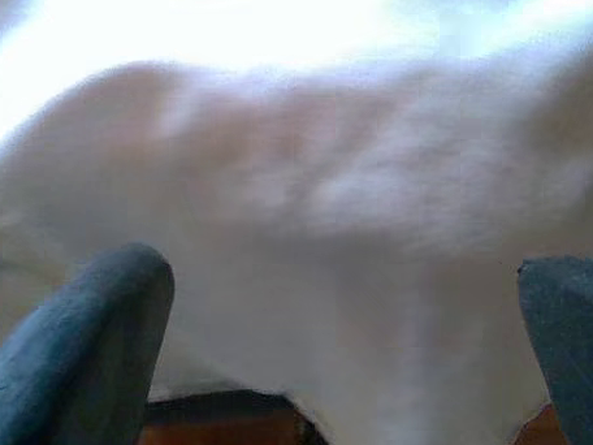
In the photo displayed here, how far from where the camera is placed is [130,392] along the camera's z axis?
0.082 metres

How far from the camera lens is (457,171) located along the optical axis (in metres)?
0.112

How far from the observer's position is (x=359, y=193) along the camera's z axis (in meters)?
0.118

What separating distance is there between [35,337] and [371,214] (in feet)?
0.241

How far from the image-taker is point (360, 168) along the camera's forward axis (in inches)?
4.61

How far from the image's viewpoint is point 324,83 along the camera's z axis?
0.115m

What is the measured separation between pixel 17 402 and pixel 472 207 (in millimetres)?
92

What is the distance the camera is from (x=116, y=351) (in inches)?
2.95

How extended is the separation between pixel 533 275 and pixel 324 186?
49 mm

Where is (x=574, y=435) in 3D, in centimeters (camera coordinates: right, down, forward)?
(4.4, 3.4, 8.0)

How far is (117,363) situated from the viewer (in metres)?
0.076

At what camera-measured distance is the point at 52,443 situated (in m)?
0.059

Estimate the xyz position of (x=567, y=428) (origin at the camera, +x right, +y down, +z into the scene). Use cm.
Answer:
(4.5, 3.4, 8.3)

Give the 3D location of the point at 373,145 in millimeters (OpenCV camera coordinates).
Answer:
(17, -17, 115)

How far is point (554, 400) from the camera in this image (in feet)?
0.287
